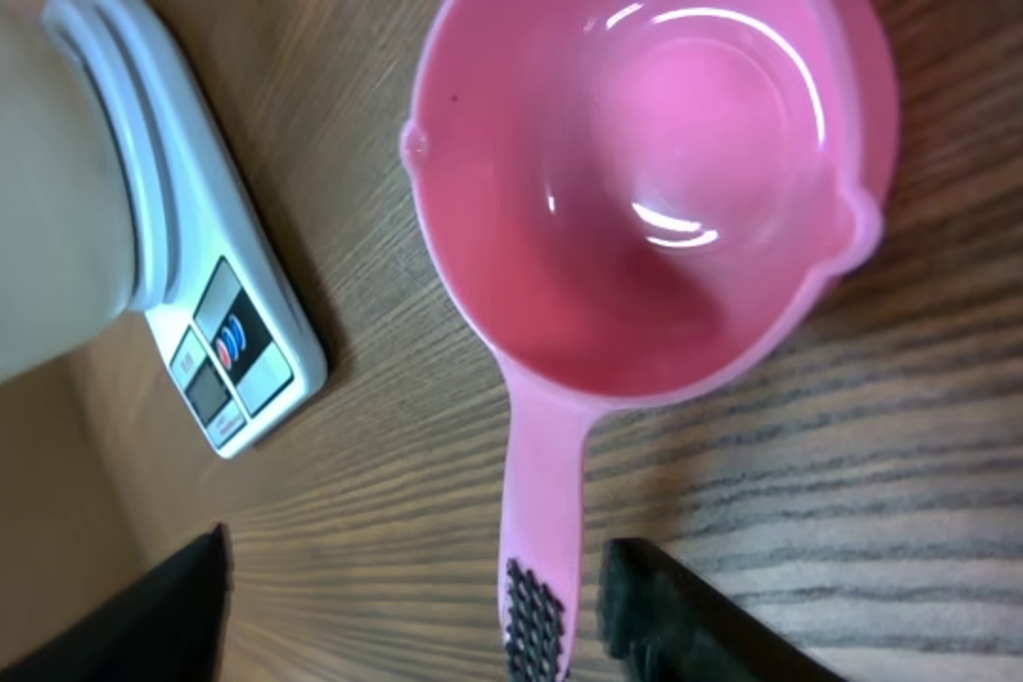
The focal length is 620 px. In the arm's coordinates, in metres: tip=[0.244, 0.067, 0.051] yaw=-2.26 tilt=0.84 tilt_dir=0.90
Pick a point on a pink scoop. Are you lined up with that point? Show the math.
Pink scoop: pixel (648, 141)
Spot straight below the gripper: (556, 478)
Offset right in the image ≈ -0.005 m (measured in the arm's xy plane; from this camera angle, the point appears right of the landing spot)
Offset up in the image ≈ 0.058 m
Image right, in the arm's axes = (cos(yaw), sin(yaw)) = (cos(-2.26), sin(-2.26)) = (-0.636, -0.772)
Image up, in the arm's axes = (-sin(yaw), cos(yaw)) = (0.772, -0.636)
Move = offset right × image right + offset up × image up = -0.005 × (-0.636, -0.772) + 0.058 × (0.772, -0.636) = (0.048, -0.033) m
New position = tip + move = (0.244, 0.067) + (0.048, -0.033) = (0.292, 0.034) m
Length of the move = √(0.048² + (-0.033)²) = 0.058 m
Lined up (within 0.02 m)? 0.058 ≥ 0.02, so no
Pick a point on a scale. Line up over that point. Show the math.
Scale: pixel (93, 218)
Spot straight below the gripper: (556, 478)
Offset right in the image ≈ -0.205 m
Offset up in the image ≈ 0.014 m
Image right, in the arm's axes = (cos(yaw), sin(yaw)) = (cos(-2.26), sin(-2.26)) = (-0.636, -0.772)
Image up, in the arm's axes = (-sin(yaw), cos(yaw)) = (0.772, -0.636)
Move = offset right × image right + offset up × image up = -0.205 × (-0.636, -0.772) + 0.014 × (0.772, -0.636) = (0.141, 0.149) m
New position = tip + move = (0.244, 0.067) + (0.141, 0.149) = (0.385, 0.216) m
Length of the move = √(0.141² + 0.149²) = 0.205 m
Lined up to begin with (within 0.02 m)? 0.205 ≥ 0.02, so no
